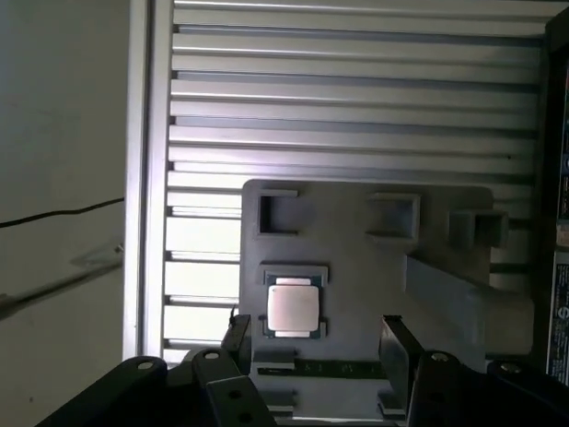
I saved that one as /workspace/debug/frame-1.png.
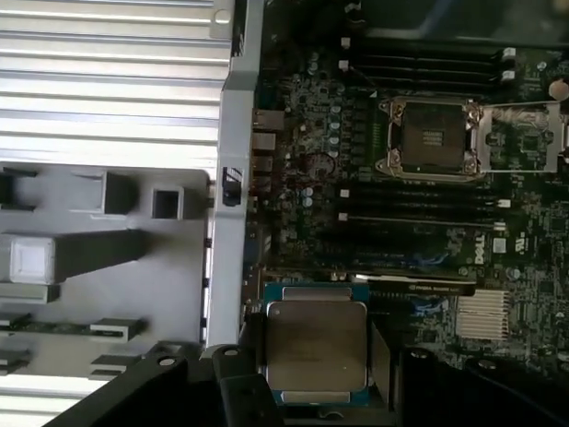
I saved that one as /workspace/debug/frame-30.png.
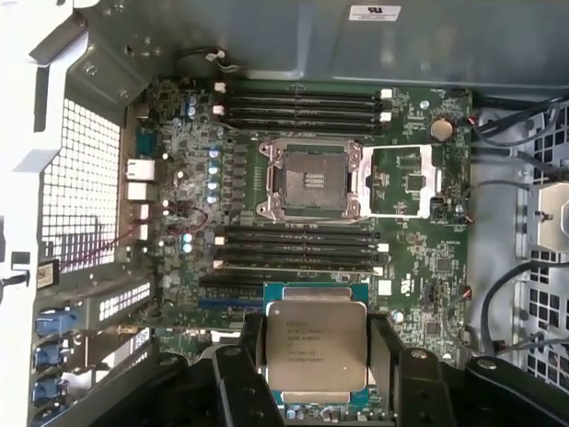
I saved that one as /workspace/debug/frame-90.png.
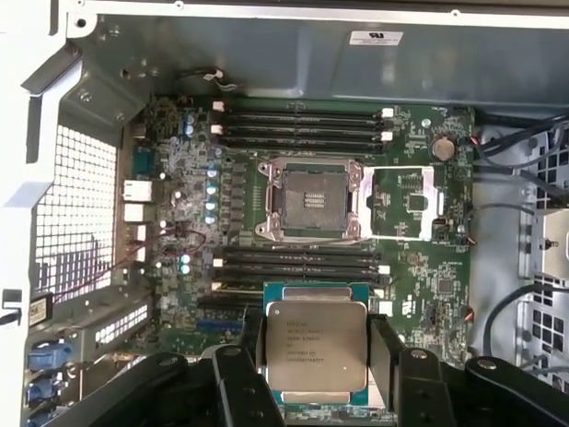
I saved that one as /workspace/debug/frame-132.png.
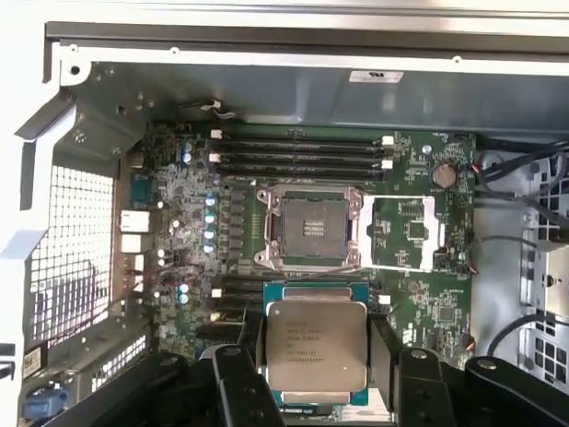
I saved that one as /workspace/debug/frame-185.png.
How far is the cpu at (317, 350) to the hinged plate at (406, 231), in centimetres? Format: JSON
{"estimate_cm": 19.9}

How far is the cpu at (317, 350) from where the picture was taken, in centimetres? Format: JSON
{"estimate_cm": 15.3}

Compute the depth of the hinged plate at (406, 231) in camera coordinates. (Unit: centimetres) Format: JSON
{"estimate_cm": 32.3}

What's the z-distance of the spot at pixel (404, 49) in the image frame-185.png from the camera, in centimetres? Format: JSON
{"estimate_cm": 17.7}

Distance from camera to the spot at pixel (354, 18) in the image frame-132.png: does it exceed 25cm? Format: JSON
{"estimate": false}

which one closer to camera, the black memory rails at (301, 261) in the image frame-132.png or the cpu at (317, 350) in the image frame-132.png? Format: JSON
{"estimate": "cpu"}

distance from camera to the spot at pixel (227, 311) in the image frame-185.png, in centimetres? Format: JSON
{"estimate_cm": 31.1}

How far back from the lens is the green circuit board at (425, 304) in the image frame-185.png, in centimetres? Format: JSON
{"estimate_cm": 32.3}

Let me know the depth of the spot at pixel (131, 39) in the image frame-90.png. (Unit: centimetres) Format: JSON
{"estimate_cm": 24.9}

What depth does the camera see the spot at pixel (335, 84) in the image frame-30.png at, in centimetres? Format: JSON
{"estimate_cm": 33.7}

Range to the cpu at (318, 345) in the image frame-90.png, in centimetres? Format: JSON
{"estimate_cm": 15.4}

